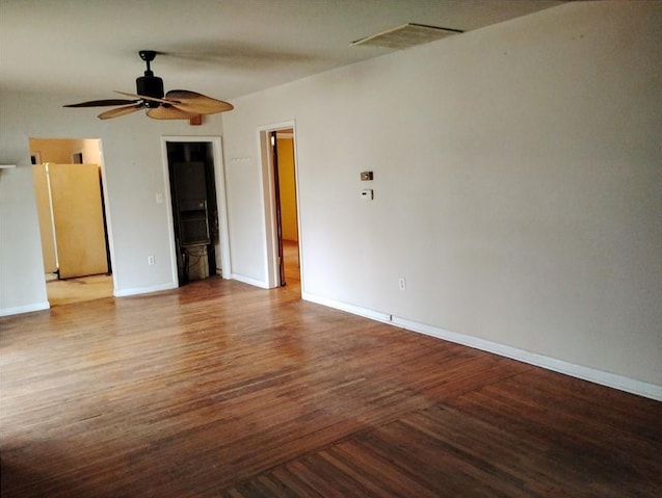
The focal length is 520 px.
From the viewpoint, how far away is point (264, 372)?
147 inches

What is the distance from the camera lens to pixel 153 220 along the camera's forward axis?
21.6 ft

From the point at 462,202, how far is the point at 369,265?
128 cm

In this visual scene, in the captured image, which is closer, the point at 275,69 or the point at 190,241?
the point at 275,69

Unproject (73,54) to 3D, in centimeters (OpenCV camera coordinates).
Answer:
(-193, -146, 388)

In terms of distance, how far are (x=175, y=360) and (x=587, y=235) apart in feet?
10.2

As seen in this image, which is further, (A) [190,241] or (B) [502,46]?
(A) [190,241]

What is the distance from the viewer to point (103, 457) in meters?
2.67

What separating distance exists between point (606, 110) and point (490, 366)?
182 cm

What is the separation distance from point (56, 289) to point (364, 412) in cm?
556

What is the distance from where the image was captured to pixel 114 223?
20.7 ft

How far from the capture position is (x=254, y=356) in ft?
13.4

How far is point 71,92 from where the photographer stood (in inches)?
218

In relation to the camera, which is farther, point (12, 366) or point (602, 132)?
point (12, 366)

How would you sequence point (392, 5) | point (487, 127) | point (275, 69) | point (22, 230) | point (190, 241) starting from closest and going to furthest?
point (392, 5) → point (487, 127) → point (275, 69) → point (22, 230) → point (190, 241)

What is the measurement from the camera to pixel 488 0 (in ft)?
9.95

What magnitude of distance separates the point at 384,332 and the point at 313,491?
232 cm

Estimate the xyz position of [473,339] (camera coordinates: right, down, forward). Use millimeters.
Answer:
(1114, 707, 4042)

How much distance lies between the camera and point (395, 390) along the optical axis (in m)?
3.34

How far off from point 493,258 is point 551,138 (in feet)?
3.07

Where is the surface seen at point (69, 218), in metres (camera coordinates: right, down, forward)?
(-3.89, -0.45, 7.68)

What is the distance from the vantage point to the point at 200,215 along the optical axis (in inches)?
281

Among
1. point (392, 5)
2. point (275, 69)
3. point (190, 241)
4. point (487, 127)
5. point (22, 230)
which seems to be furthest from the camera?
point (190, 241)
